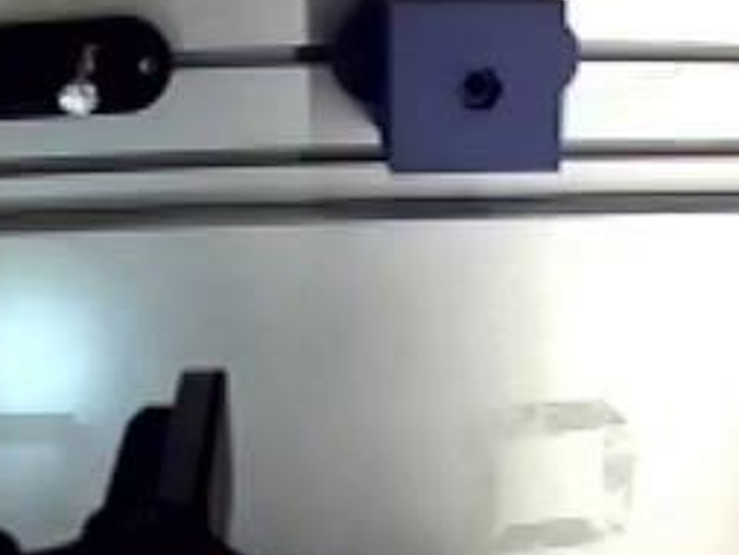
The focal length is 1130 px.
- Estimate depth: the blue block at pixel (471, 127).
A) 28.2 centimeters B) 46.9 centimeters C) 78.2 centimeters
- B
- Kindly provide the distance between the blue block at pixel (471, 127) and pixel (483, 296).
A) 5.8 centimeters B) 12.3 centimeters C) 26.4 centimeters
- B
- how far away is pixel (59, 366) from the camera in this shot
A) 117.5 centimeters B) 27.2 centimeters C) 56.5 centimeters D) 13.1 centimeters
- C
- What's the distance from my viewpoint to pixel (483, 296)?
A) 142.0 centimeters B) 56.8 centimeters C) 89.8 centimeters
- B
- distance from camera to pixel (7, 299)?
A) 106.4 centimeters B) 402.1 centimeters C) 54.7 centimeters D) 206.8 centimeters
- C
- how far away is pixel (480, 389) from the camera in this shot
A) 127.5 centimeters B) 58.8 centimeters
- B
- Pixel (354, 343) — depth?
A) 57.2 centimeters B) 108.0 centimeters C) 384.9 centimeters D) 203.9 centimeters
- A
